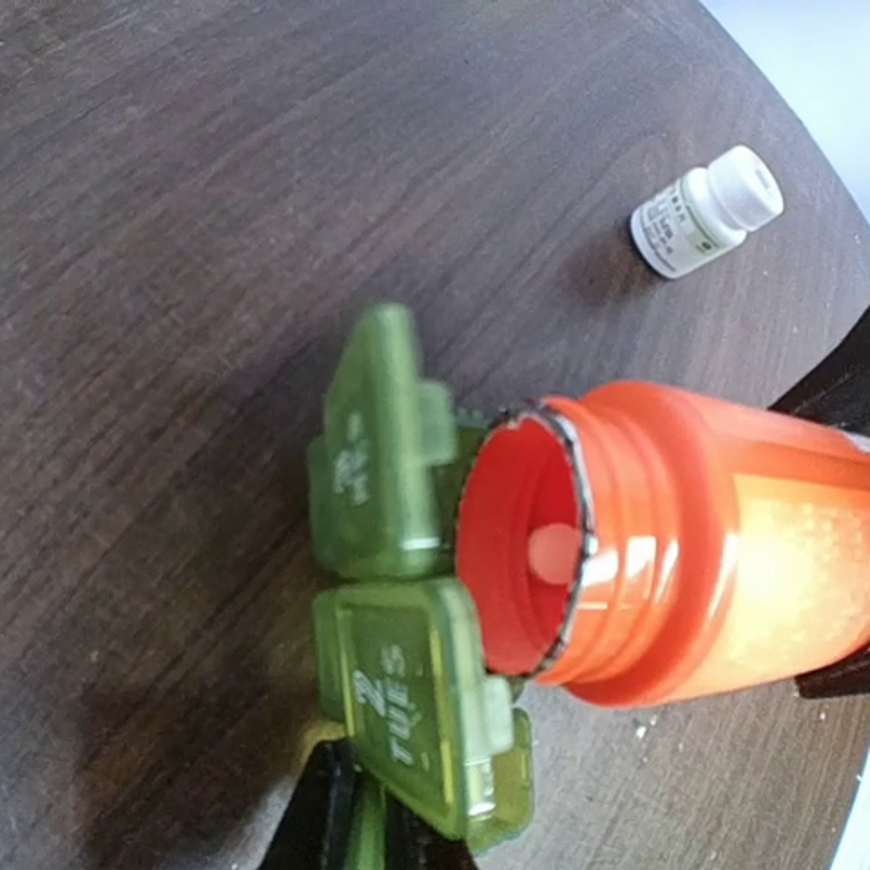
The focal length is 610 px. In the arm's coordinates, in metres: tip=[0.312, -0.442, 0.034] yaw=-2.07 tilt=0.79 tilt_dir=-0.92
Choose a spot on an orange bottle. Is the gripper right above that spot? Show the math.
Orange bottle: at (666, 544)
Spot straight below the gripper: (322, 745)
Offset right in the picture: about 0.023 m
Offset up in the picture: about 0.034 m
Picture right, in the arm's axes = (cos(yaw), sin(yaw)) = (cos(-2.07), sin(-2.07)) = (-0.479, -0.878)
Picture up, in the arm's axes = (-sin(yaw), cos(yaw)) = (0.878, -0.479)
Move = offset right * picture right + offset up * picture up = 0.023 * (-0.479, -0.878) + 0.034 * (0.878, -0.479) = (0.019, -0.036) m
Target = tip + move = (0.312, -0.442) + (0.019, -0.036) = (0.331, -0.478) m
Distance to move = sqrt(0.019^2 + (-0.036)^2) = 0.041 m
Lined up (within 0.02 m)? 0.041 >= 0.02, so no
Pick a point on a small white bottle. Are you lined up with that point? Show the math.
Small white bottle: at (702, 216)
Spot straight below the gripper: (322, 745)
Offset right in the picture: about 0.110 m
Offset up in the picture: about 0.144 m
Picture right, in the arm's axes = (cos(yaw), sin(yaw)) = (cos(-2.07), sin(-2.07)) = (-0.479, -0.878)
Picture up, in the arm's axes = (-sin(yaw), cos(yaw)) = (0.878, -0.479)
Move = offset right * picture right + offset up * picture up = 0.110 * (-0.479, -0.878) + 0.144 * (0.878, -0.479) = (0.074, -0.166) m
Target = tip + move = (0.312, -0.442) + (0.074, -0.166) = (0.386, -0.608) m
Distance to move = sqrt(0.074^2 + (-0.166)^2) = 0.182 m
Lined up (within 0.02 m)? 0.182 >= 0.02, so no
